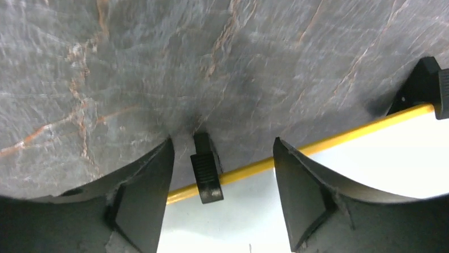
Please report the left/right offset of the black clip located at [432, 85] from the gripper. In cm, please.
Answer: I'd say 13.2 cm to the right.
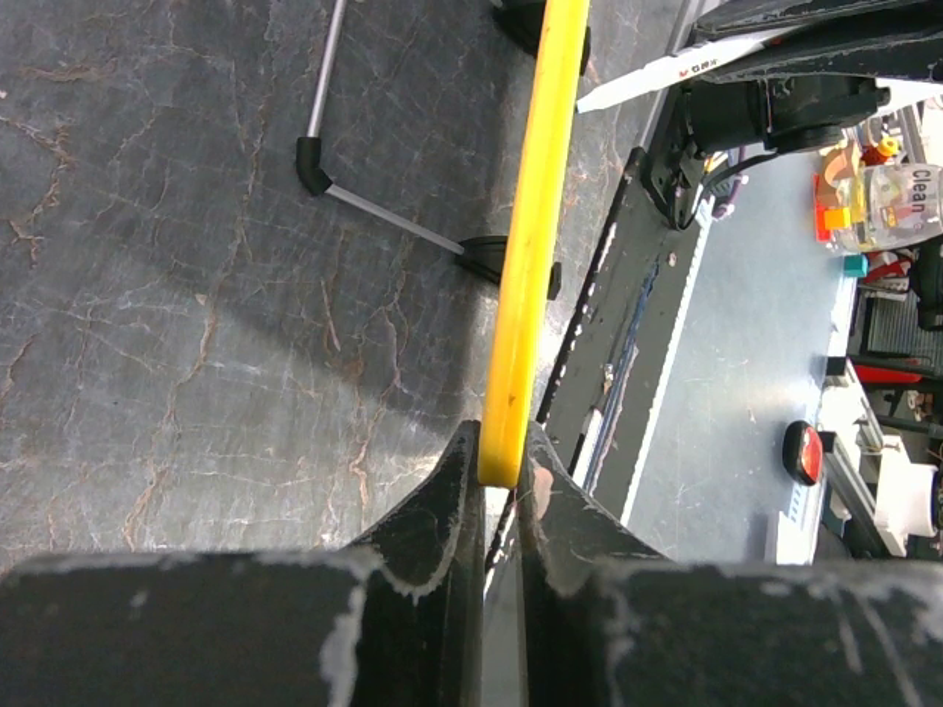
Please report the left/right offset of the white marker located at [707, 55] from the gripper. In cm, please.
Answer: I'd say 7.5 cm to the right.
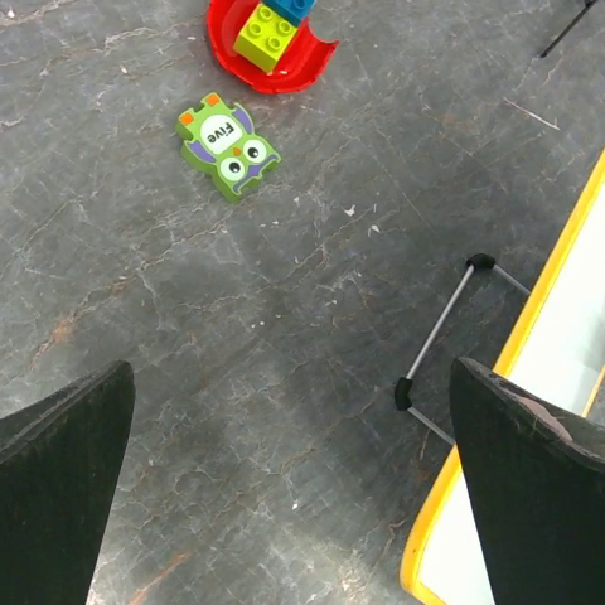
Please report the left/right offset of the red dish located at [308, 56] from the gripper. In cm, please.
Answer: I'd say 1.4 cm to the right.
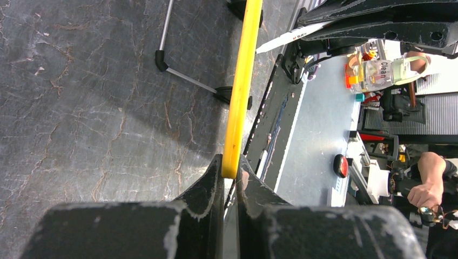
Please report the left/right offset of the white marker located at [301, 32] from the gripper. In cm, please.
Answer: I'd say 7.1 cm to the right.
